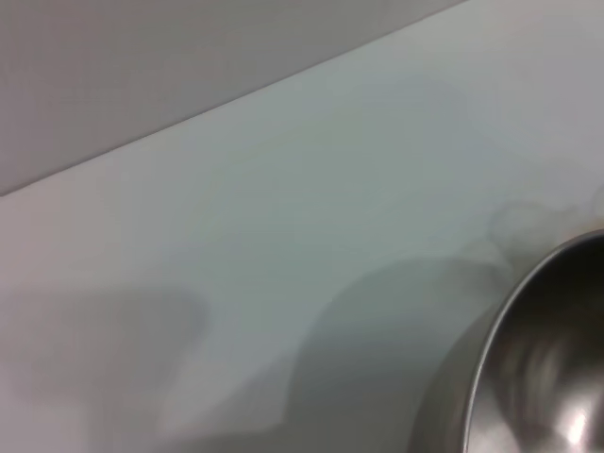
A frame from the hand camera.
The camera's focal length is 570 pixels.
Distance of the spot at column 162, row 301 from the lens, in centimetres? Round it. About 29 centimetres
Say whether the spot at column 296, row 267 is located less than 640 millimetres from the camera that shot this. Yes
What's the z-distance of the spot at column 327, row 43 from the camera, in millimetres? About 379 millimetres
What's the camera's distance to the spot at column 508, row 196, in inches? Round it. About 14 inches
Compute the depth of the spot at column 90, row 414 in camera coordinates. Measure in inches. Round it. About 10 inches
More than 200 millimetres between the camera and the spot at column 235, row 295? Yes
